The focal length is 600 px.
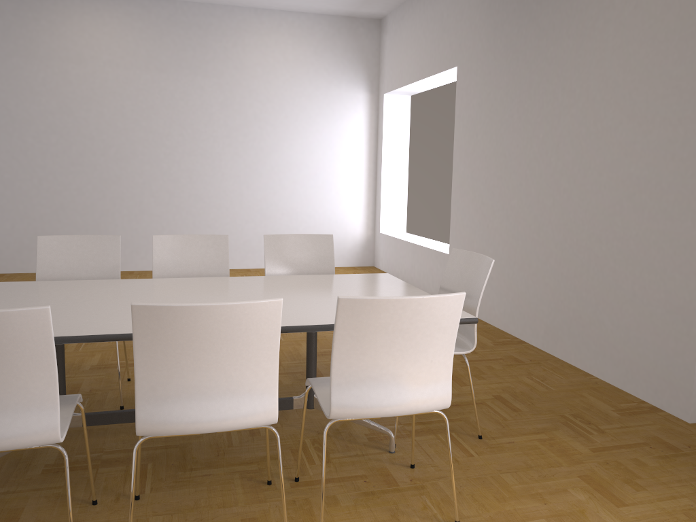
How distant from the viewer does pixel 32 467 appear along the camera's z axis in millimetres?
2704

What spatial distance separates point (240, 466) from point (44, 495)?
804 mm

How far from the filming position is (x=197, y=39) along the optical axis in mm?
7846

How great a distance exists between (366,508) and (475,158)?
402 cm

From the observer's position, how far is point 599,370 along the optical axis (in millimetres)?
4085

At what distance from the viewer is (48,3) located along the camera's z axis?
7.35 meters

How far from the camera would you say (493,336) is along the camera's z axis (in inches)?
201

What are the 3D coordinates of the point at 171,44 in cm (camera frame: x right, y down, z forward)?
(-228, -263, 777)

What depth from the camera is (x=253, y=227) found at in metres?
8.34

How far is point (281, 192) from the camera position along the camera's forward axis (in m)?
8.38

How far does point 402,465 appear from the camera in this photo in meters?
2.79

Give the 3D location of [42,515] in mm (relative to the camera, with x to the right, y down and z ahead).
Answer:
(-1182, 1034, 2332)

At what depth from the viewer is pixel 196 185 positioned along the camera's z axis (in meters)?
8.06

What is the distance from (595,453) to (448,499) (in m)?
0.92

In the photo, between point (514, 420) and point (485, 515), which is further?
point (514, 420)

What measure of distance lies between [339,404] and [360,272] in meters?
6.11

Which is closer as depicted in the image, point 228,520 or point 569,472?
point 228,520

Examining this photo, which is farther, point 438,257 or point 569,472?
point 438,257

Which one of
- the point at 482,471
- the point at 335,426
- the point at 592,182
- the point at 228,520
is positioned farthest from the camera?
the point at 592,182

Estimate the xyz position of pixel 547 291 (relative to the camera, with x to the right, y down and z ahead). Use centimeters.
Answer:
(154, 34, 466)

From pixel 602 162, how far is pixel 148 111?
5.82m

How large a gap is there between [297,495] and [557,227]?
9.65 ft

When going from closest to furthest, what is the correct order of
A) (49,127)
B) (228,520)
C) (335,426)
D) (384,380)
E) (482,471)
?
(384,380) → (228,520) → (482,471) → (335,426) → (49,127)
